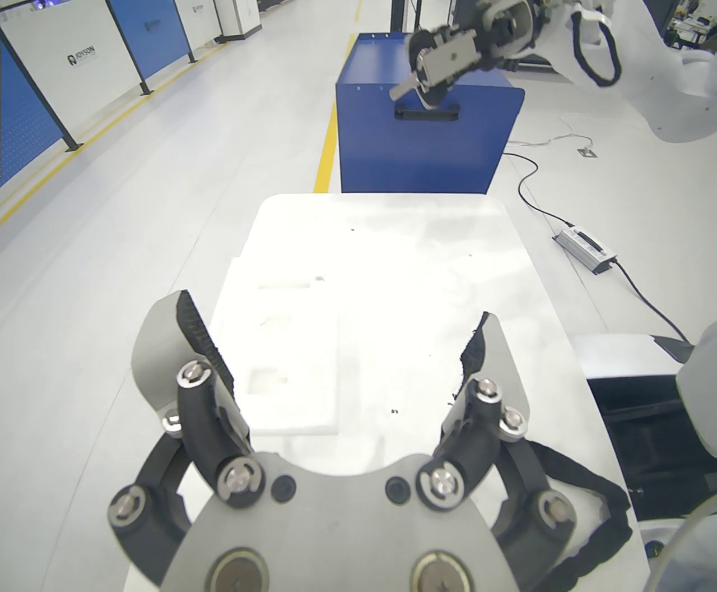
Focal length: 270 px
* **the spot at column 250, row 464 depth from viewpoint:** 0.06 m
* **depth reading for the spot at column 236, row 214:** 1.62 m
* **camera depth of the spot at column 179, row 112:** 2.73 m
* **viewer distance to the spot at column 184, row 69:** 3.86 m
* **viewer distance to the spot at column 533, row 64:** 3.02 m
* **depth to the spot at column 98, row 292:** 1.29 m
